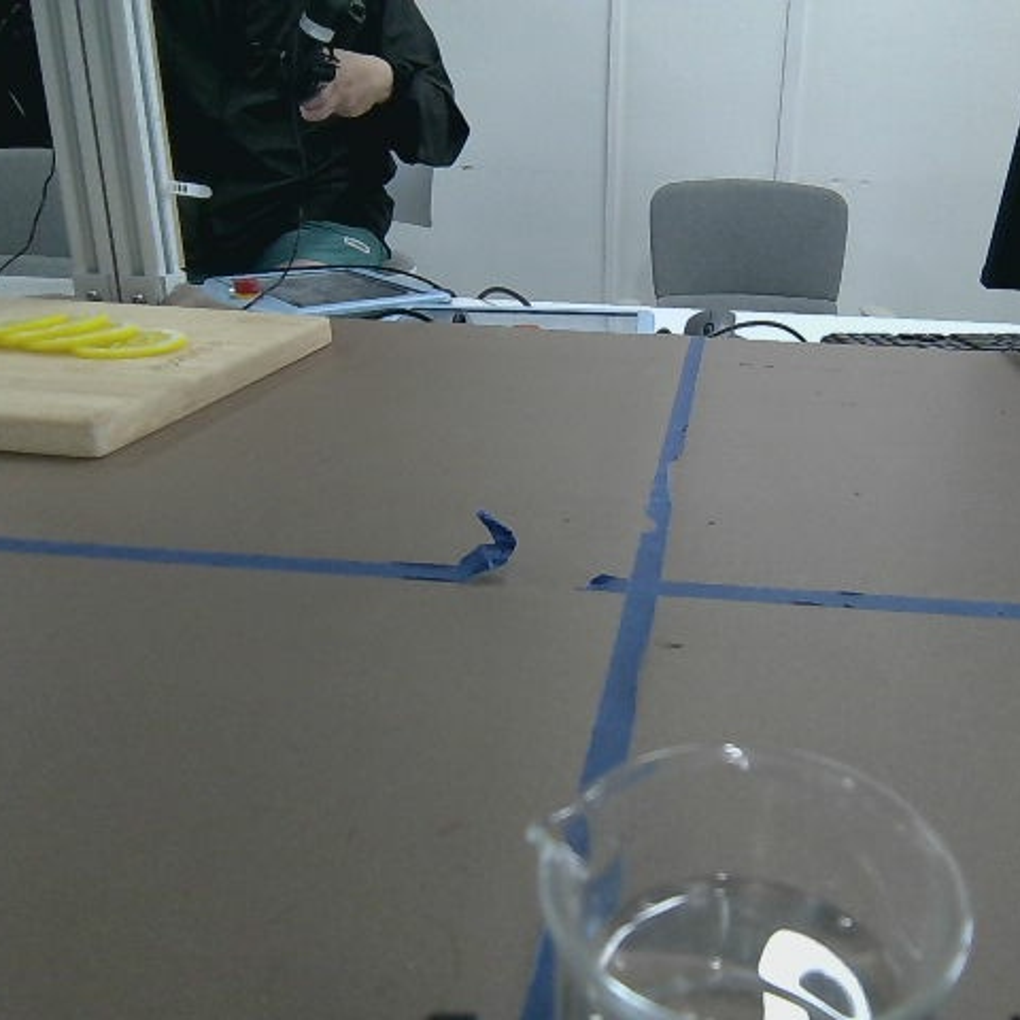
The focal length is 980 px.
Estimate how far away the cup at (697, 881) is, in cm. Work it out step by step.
Physical size ≈ 8.8 cm
Edge pixels: (538, 881), (963, 881)
Size in pixels = 963 - 538 = 425 px
Distance from the camera = focal length · physical size / size in pixels = 980 · 8.8 / 425 = 20.3 cm
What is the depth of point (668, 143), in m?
2.456
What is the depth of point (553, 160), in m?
2.480
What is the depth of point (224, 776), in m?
0.225
